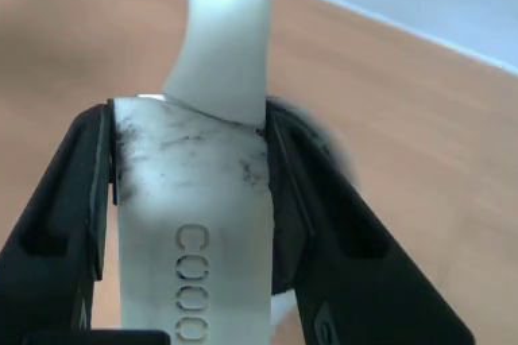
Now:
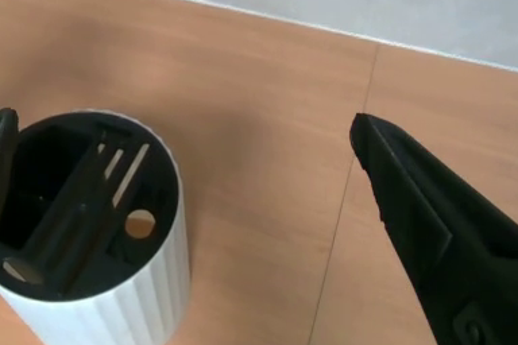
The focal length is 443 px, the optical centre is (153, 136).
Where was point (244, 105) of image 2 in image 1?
[354, 109]
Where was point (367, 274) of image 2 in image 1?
[480, 314]
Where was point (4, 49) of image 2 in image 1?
[101, 7]
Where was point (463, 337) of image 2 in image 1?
on the gripper
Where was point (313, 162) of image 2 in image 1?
[425, 183]
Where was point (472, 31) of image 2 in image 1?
out of view
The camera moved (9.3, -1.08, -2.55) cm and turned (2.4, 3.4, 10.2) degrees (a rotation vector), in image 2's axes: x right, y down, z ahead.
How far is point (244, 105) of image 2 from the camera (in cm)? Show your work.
In image 1: (354, 109)
Lens distortion: small
With the camera's turn undone = (354, 109) rotated by (-2.4, -3.4, -10.2) degrees = (317, 96)
Shift in x = 317 − 244 = 73 px
Pixels from centre = 317 − 153 = 164 px
Depth = (focal length × move right − pixels from centre × move ahead) ÷ shift = (443 × 9.3 − 164 × (-2.55)) ÷ 73 = (4119.9 − (-418.2)) ÷ 73 = 4538.1 ÷ 73 = 62.2 cm
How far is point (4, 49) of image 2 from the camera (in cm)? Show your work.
In image 1: (101, 7)
Lens distortion: small
With the camera's turn undone = (101, 7) rotated by (-2.4, -3.4, -10.2) degrees = (55, 39)
Shift in x = 55 − 4 = 51 px
Pixels from centre = 55 − 153 = -98 px
Depth = (focal length × move right − pixels from centre × move ahead) ÷ shift = (443 × 9.3 − (-98) × (-2.55)) ÷ 51 = (4119.9 − 249.9) ÷ 51 = 3870 ÷ 51 = 75.9 cm
